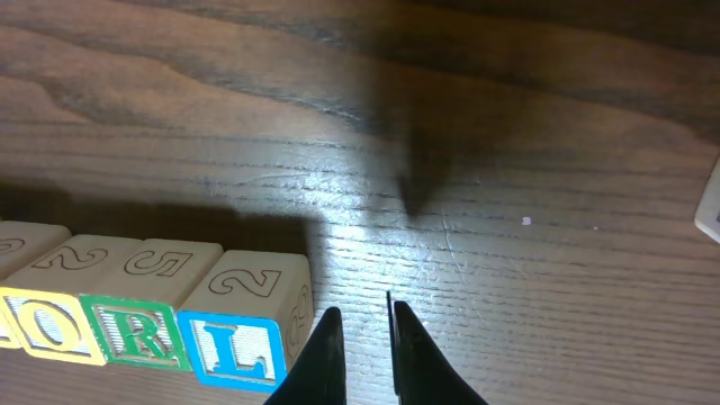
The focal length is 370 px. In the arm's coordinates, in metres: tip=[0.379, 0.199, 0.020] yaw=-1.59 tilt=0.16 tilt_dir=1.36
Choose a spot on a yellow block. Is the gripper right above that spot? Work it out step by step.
Yellow block: pixel (43, 314)
Where the gripper would land: (369, 273)
Gap right in the image ≈ -0.094 m
Gap up in the image ≈ -0.005 m
Image right, in the arm's axes = (cos(yaw), sin(yaw)) = (cos(-1.59), sin(-1.59)) = (-0.019, -1.000)
Image up, in the arm's axes = (-sin(yaw), cos(yaw)) = (1.000, -0.019)
Move = gap right × image right + gap up × image up = -0.094 × (-0.019, -1.000) + (-0.005) × (1.000, -0.019) = (-0.003, 0.094) m
Goal = tip + move = (0.379, 0.199) + (-0.003, 0.094) = (0.376, 0.293) m
Length of the move = √((-0.003)² + 0.094²) = 0.094 m
Lined up (within 0.02 m)? 0.094 ≥ 0.02, so no
